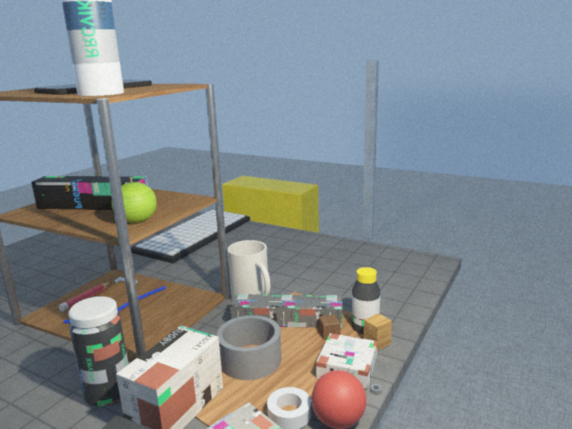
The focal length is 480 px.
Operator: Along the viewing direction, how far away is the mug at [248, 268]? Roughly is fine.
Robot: The camera is 85 cm from the mug at [248, 268].
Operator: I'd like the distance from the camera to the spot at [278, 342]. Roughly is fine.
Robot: Around 69 cm.
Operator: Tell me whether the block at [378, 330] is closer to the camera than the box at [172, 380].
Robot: no
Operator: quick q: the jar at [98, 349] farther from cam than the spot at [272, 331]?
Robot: no
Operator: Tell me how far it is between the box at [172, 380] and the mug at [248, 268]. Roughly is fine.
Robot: About 31 cm, straight-line.
